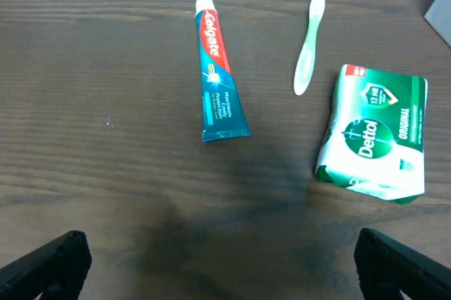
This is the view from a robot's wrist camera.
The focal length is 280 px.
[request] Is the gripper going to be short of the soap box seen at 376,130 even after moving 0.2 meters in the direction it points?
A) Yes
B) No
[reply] B)
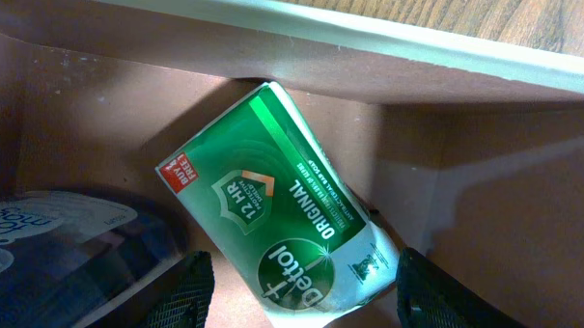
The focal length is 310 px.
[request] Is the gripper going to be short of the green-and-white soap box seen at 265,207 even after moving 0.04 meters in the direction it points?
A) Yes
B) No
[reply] B)
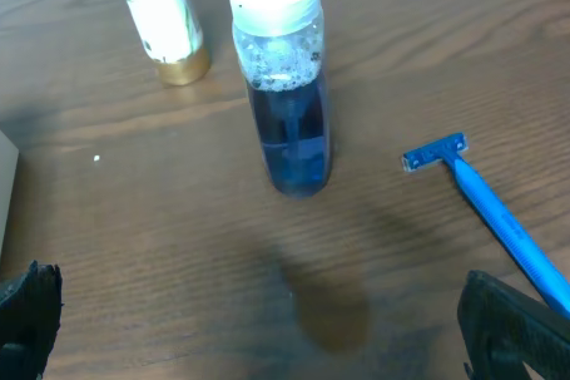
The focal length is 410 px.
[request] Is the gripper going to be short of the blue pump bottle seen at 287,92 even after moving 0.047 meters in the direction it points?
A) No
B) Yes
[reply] B)
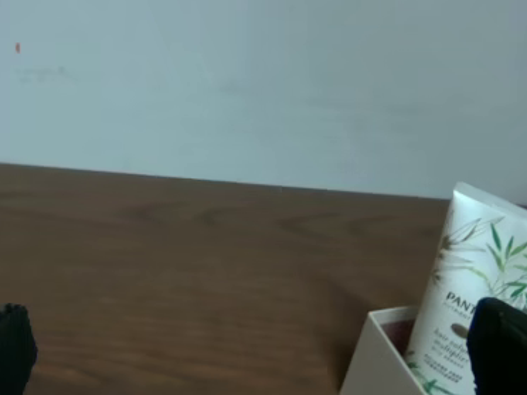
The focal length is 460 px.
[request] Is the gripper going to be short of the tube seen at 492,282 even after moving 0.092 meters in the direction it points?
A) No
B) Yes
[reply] B)
